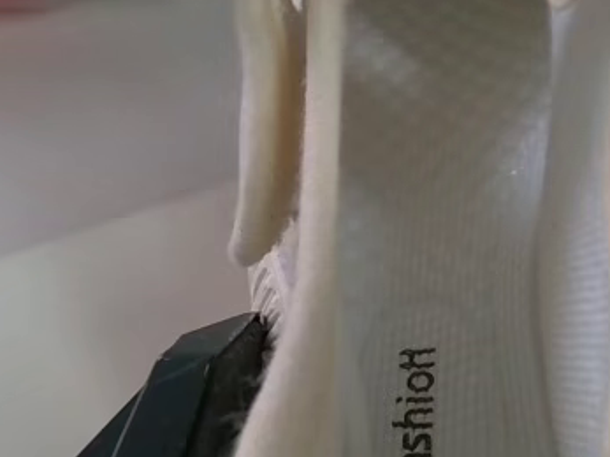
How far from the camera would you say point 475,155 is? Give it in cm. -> Maybe 11.0 centimetres.
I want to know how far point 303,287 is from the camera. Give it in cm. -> 6.7 centimetres or so.
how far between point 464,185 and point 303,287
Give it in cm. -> Estimated: 5.3 centimetres.
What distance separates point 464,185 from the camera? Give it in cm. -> It's 11.1 centimetres away.
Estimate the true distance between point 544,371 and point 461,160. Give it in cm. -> Straight line: 3.7 centimetres.
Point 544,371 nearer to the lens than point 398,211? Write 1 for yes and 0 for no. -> 1
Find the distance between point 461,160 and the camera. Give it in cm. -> 11.1 centimetres or so.
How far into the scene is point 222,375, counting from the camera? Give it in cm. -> Roughly 7.7 centimetres from the viewpoint.
